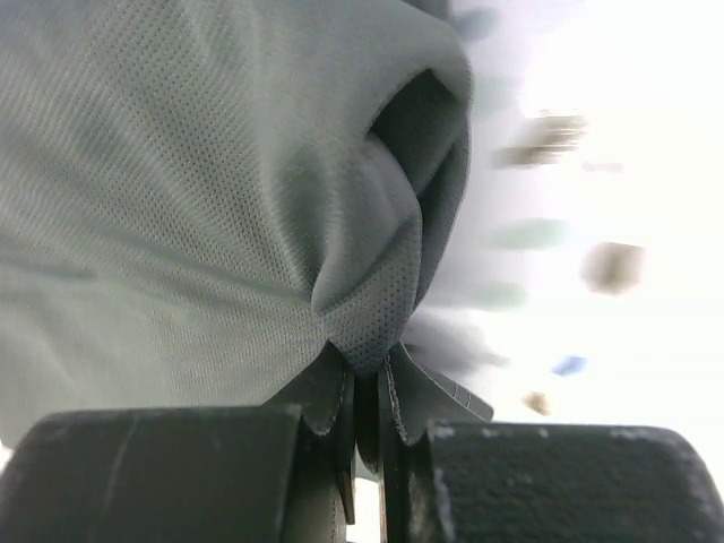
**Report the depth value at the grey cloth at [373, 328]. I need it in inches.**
Depth: 4.4 inches.

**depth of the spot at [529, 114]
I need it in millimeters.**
It's roughly 108 millimeters from the lens.

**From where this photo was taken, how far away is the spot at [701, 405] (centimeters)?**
16.3 centimeters.

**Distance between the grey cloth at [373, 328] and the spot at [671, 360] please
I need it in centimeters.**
11.0 centimeters

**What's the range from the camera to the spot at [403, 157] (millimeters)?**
Its depth is about 110 millimeters.

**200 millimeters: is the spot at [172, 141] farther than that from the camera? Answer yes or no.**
no

